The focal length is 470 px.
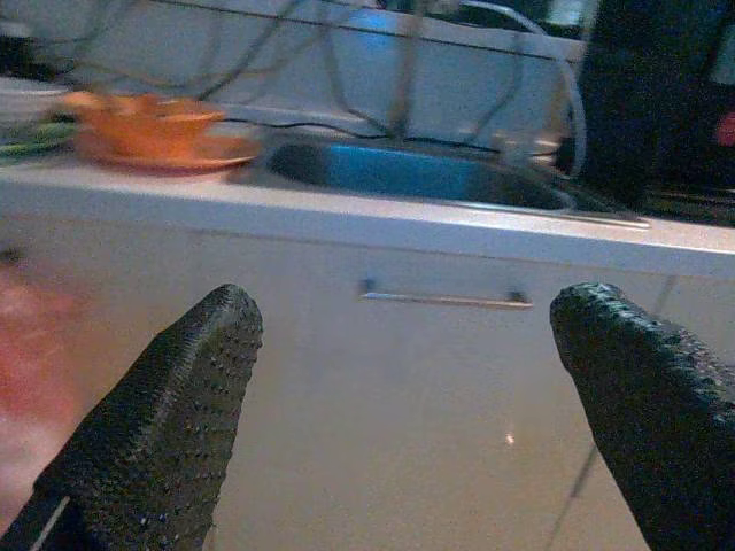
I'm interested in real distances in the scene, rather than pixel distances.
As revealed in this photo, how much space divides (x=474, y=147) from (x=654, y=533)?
98.8 centimetres

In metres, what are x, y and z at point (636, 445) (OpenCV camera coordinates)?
(0.041, 0.027, 0.072)

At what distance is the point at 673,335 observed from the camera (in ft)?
0.235

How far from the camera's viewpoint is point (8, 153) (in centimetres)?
52.4

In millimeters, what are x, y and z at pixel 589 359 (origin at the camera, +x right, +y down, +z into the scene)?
(41, 16, 86)

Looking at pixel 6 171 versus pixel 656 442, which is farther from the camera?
pixel 6 171

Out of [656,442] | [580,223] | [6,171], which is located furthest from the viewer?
[580,223]

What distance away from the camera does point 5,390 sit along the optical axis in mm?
444

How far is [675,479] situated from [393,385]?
0.540m

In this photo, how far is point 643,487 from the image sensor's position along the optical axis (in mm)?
70

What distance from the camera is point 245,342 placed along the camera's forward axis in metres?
0.093

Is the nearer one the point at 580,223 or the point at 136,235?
the point at 136,235

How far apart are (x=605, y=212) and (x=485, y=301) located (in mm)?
249

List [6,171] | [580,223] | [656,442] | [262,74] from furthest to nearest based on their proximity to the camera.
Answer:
[262,74]
[580,223]
[6,171]
[656,442]

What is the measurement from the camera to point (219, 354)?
0.081 m

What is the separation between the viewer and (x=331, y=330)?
21.59 inches

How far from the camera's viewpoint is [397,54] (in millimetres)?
897

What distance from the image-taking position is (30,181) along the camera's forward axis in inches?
17.89

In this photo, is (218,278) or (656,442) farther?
(218,278)

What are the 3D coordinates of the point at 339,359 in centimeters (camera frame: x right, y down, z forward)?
(-3.8, 10.4, 56.7)

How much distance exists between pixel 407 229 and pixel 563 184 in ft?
1.392

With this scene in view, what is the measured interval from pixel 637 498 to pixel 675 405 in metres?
0.018

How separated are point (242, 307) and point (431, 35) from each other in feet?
3.029
